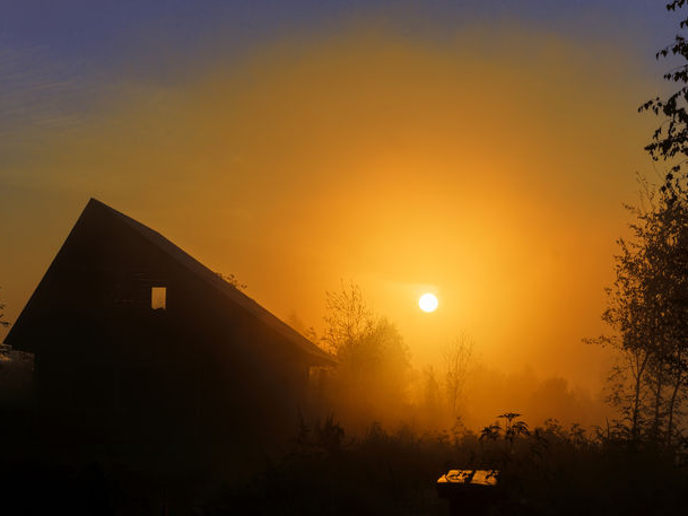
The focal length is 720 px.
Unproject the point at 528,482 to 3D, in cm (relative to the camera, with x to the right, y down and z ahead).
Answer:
(419, 512, 1655)

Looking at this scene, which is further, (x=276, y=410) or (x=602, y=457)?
(x=276, y=410)

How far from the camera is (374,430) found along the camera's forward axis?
22512 mm

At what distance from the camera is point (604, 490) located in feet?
51.3

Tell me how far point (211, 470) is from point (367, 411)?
27043 millimetres

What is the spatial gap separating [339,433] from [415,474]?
2.23m

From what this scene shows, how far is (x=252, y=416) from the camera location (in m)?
24.6

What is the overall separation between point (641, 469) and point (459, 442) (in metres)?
8.89

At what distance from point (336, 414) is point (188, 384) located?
640 inches

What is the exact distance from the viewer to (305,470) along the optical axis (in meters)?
16.6

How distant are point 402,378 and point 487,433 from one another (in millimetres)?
64467

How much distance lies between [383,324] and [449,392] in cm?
1021

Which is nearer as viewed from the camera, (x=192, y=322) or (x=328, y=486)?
(x=328, y=486)

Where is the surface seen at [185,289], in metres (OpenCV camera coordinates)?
(-5.57, 1.11, 25.46)

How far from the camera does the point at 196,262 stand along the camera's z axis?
31.0 meters

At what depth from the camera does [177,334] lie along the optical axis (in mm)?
25258

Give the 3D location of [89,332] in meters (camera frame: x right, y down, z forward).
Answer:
(-9.18, 2.69, 26.09)

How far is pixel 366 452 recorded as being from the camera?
64.5 ft

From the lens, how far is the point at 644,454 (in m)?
20.2

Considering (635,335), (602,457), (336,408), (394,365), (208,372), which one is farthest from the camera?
(394,365)

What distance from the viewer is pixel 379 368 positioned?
55.2 metres

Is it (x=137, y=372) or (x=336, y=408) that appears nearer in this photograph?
(x=137, y=372)

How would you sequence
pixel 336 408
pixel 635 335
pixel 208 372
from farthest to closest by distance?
pixel 336 408, pixel 635 335, pixel 208 372
